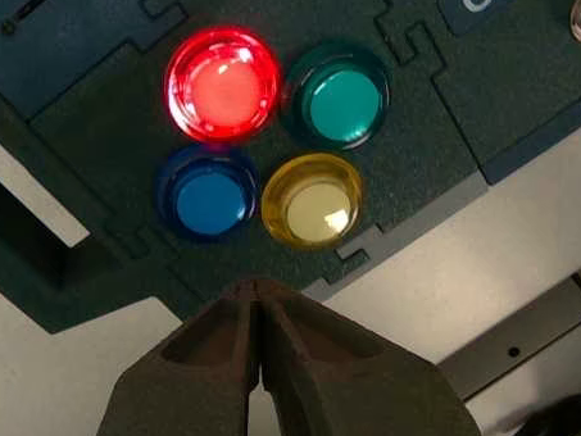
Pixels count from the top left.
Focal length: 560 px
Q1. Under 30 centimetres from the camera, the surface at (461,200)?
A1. yes

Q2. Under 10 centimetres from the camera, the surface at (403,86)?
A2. no

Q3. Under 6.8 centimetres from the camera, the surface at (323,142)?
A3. no

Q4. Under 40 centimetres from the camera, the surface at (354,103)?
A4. yes

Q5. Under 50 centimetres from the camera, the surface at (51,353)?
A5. yes

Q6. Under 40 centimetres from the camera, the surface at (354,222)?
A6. yes

